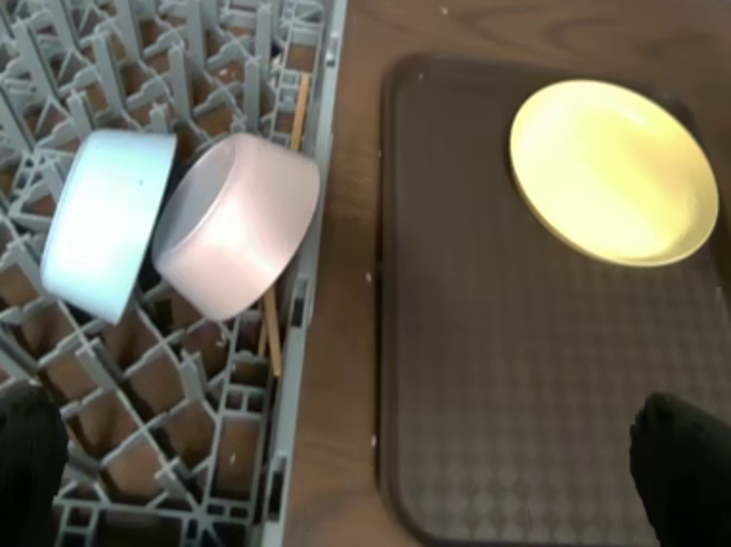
(1) Compute the lateral displacement of the chopstick at (x=276, y=366) from the center of the fingertips. Report lengths in mm.
Solution: 37 mm left
(2) What is the lateral distance, with direction, from the gripper tips to the white bowl at (x=110, y=199), in mm?
Solution: 122 mm left
(3) How far apart are the fingertips and the white cup at (x=242, y=203), in mm?
Solution: 250 mm
(4) If the hand keeps moving straight where it points, how far until the fingertips are level with the white bowl at (x=110, y=199), in mm?
Solution: 218 mm
